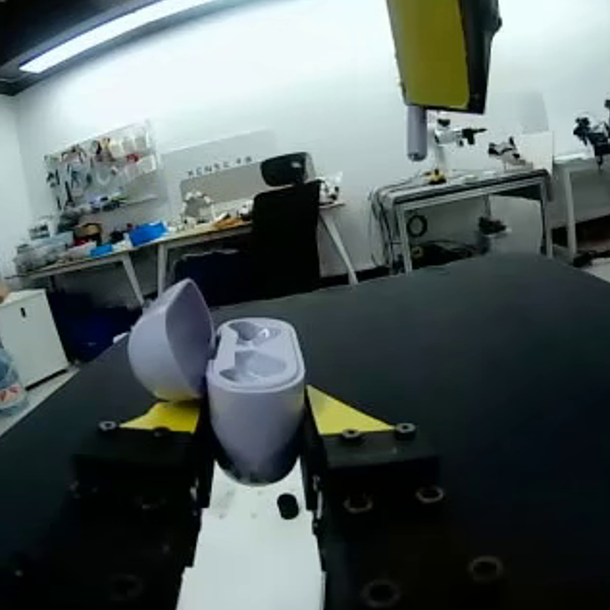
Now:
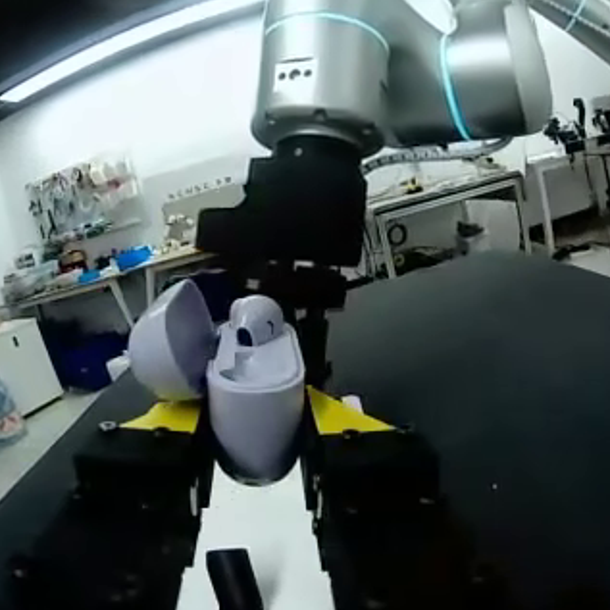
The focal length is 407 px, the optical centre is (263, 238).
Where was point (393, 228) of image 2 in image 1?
[413, 218]
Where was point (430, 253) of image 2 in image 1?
[449, 247]
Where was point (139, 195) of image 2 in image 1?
[158, 170]
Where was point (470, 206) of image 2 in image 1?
[493, 202]
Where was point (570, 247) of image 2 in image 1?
[592, 253]
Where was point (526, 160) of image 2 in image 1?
[553, 159]
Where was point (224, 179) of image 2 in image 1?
[244, 159]
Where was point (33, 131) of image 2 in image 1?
[55, 102]
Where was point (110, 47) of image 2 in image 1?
[134, 20]
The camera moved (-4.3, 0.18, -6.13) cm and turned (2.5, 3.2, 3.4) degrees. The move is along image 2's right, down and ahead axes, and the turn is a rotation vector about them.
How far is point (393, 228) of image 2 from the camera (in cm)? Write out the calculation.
Match in image 1: (413, 218)
Lens distortion: too large to triangulate
Estimated depth: about 271.0 cm
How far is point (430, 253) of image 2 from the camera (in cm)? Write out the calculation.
Match in image 1: (449, 247)
Lens distortion: too large to triangulate
Estimated depth: about 274.3 cm
